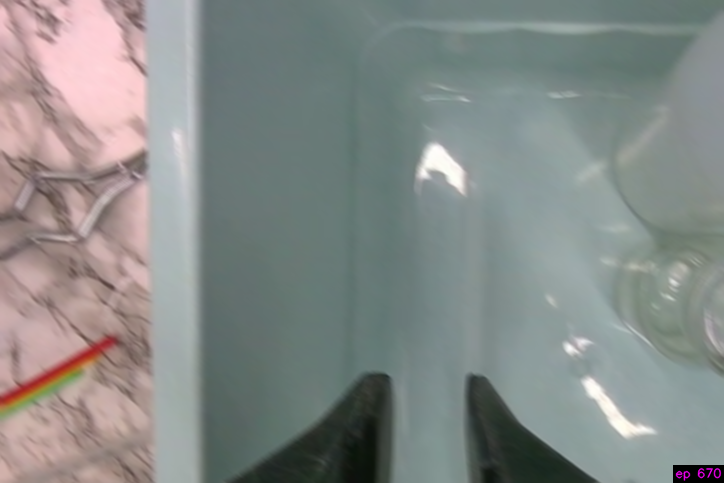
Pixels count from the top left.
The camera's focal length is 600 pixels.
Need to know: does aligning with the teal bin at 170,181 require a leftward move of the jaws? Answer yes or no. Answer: yes
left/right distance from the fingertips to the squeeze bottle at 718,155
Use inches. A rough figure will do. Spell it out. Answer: right by three inches
